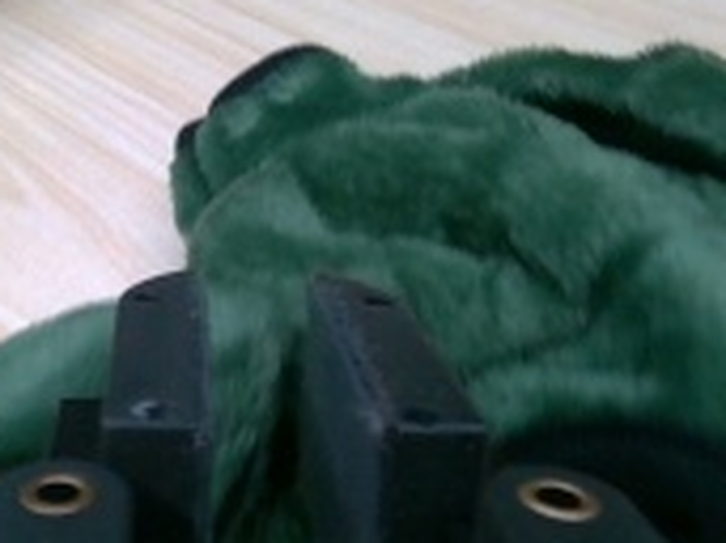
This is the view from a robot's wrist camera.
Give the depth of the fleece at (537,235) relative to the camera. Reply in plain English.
Roughly 18.0 centimetres from the viewpoint.
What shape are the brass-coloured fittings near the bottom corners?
Round, like rings
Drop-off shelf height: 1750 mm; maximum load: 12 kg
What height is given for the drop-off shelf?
1750 mm
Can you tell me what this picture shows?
A crumpled, fuzzy green piece of fabric lies on a pale wood-grain surface, with a gripper's dark fingers in front of it.
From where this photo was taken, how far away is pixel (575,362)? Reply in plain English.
Its depth is about 16.8 centimetres.
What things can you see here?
Fuzzy green fabric, dark gripper fingers, pale wooden surface
